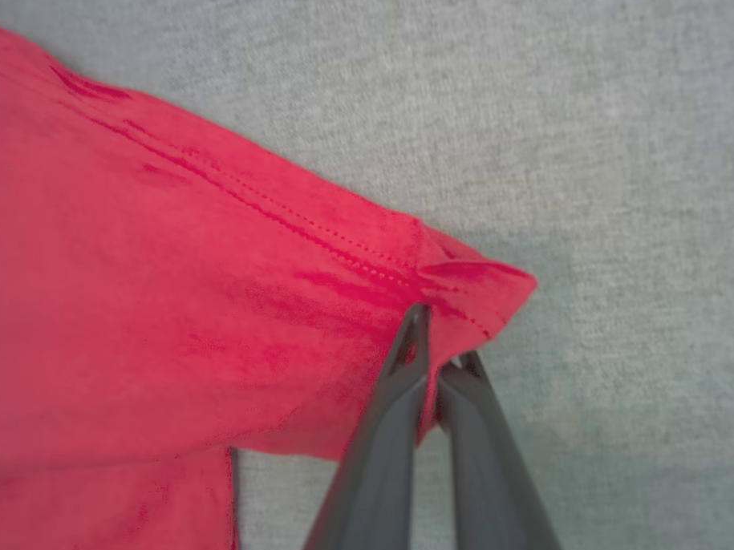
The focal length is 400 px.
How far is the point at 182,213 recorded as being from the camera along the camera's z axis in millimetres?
123

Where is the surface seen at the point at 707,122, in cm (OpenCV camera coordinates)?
(8.7, -4.0, 8.9)

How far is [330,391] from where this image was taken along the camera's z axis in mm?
114

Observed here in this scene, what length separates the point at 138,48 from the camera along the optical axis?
0.13 meters

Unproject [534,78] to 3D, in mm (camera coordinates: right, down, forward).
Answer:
(45, -53, 100)

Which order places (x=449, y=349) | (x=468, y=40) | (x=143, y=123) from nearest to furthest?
(x=449, y=349), (x=468, y=40), (x=143, y=123)

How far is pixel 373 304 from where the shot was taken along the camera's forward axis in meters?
0.11

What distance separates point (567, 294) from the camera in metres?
0.10

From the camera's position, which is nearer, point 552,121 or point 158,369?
point 552,121

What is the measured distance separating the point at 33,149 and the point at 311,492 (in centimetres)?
14.1

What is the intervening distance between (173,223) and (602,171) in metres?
0.12

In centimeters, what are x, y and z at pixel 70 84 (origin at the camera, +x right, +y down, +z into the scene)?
(-9.3, -6.0, 13.3)

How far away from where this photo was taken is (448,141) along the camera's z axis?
0.348 ft

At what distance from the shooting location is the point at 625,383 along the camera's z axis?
96 mm

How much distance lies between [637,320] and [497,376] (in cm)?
3.9

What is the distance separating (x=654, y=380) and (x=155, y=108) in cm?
16.2

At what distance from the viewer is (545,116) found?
10.0 centimetres

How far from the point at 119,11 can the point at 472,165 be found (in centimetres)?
12.5

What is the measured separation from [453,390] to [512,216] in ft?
0.17

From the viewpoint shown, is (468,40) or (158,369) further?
(158,369)

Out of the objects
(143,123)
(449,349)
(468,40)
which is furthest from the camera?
(143,123)

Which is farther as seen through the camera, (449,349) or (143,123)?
(143,123)

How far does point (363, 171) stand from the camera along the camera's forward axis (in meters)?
0.11
